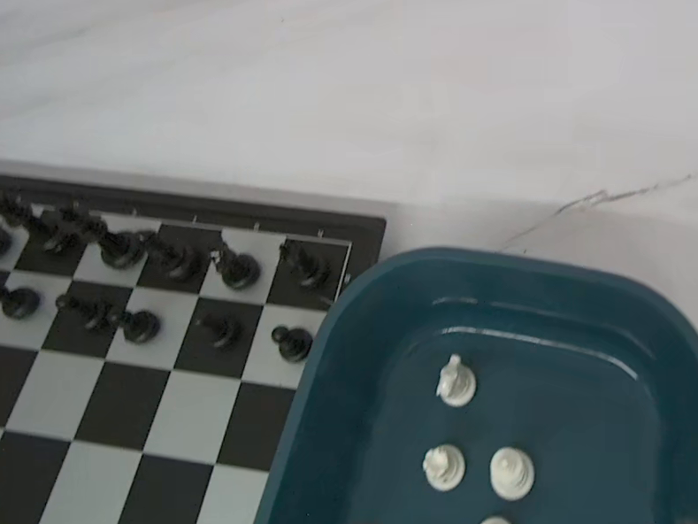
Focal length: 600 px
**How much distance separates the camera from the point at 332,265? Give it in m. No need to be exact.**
around 0.32m

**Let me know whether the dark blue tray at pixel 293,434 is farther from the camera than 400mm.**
no

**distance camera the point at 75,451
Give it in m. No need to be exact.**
around 0.33m

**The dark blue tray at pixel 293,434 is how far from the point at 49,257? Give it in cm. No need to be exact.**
around 20cm

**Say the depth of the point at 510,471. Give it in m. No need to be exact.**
around 0.26m

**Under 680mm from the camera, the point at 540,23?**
yes

